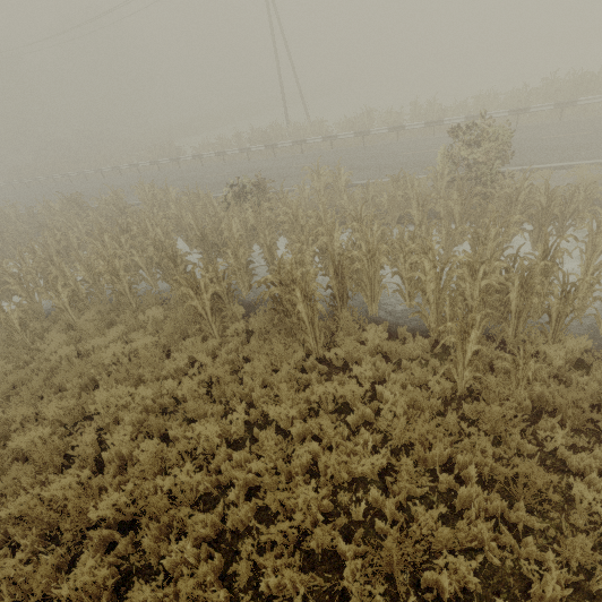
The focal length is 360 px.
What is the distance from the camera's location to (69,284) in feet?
35.3

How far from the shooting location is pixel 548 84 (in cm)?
2010

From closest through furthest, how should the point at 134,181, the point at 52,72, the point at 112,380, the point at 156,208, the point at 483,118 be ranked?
1. the point at 112,380
2. the point at 483,118
3. the point at 156,208
4. the point at 134,181
5. the point at 52,72

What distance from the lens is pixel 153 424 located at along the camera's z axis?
20.2ft

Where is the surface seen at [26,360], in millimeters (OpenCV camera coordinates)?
(-6860, 1507, 8974)

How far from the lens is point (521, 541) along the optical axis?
4.05 meters

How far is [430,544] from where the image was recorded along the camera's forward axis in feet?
12.6

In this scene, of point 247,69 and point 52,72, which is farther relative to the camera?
point 247,69

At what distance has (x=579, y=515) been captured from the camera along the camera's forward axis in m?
4.16

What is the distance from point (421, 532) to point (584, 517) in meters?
1.81

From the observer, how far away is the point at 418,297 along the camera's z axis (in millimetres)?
8706

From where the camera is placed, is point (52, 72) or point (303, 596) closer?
point (303, 596)

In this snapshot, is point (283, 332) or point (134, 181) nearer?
point (283, 332)

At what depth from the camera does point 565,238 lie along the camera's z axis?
6.58 metres

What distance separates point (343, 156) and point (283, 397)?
17.3 meters

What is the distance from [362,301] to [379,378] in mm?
2819

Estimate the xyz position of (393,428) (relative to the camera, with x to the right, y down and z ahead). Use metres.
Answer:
(1.35, 1.89, 5.23)

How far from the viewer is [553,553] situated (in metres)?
3.89

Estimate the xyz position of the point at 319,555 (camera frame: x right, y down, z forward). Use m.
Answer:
(0.22, 3.00, 4.11)

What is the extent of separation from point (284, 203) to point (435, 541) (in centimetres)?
988

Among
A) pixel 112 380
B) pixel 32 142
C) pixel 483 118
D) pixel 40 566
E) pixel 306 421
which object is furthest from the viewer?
pixel 32 142
